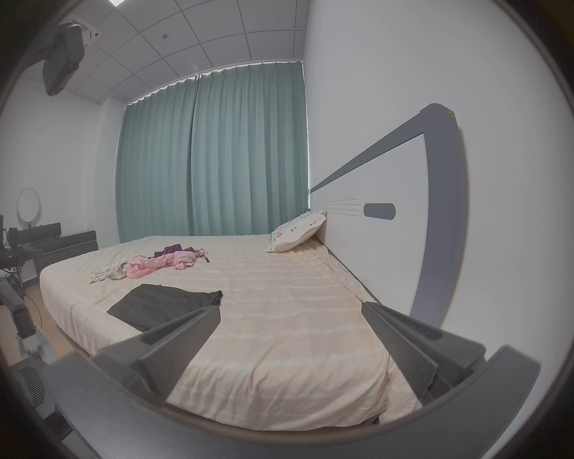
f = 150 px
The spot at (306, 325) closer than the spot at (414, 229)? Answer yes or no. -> No
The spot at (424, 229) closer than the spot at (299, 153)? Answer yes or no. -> Yes
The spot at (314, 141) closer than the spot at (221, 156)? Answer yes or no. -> Yes
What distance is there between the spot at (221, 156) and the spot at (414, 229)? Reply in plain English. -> The distance of the spot at (221, 156) from the spot at (414, 229) is about 2.14 m.
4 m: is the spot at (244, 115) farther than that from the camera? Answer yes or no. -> No
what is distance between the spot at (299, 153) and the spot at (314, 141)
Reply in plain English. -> The straight-line distance between the spot at (299, 153) and the spot at (314, 141) is 0.54 m.
